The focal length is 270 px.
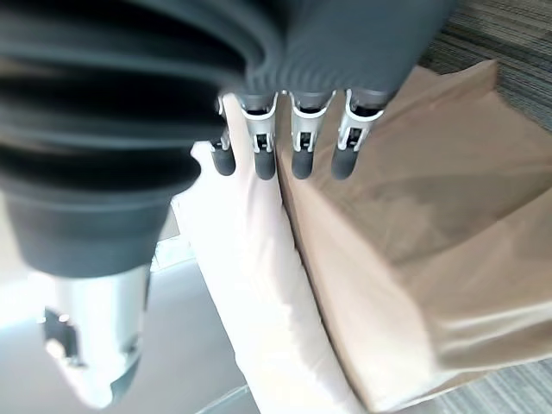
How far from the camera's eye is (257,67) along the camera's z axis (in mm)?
68

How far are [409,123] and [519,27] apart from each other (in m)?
0.35

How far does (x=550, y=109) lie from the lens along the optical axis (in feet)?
1.49

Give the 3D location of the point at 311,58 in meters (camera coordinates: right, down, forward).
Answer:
(0.012, -0.041, 0.070)

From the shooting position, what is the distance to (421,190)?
0.923 feet

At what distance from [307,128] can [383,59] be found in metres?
0.07

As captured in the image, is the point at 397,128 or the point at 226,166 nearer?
the point at 226,166

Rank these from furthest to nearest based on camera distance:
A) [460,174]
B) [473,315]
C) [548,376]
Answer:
[548,376] → [460,174] → [473,315]

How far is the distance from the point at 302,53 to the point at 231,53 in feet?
0.06

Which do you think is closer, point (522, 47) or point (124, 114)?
point (124, 114)

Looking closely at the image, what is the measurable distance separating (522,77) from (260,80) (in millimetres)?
644

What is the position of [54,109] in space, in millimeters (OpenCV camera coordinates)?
(-37, -20, 48)

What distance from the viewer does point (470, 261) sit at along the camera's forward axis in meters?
0.22

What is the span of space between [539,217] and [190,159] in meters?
0.30

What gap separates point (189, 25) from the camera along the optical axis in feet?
0.17

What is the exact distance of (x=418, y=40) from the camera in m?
0.07

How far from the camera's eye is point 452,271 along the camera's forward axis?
220 millimetres

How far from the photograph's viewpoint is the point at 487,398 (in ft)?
2.44

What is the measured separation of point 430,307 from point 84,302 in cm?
22.7

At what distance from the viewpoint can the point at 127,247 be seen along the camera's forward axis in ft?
0.21

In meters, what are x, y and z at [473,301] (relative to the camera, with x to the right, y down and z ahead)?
(0.153, 0.060, 0.200)

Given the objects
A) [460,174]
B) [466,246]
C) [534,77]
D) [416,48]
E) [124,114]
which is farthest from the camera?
[534,77]

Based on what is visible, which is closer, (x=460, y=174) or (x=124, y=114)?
(x=124, y=114)
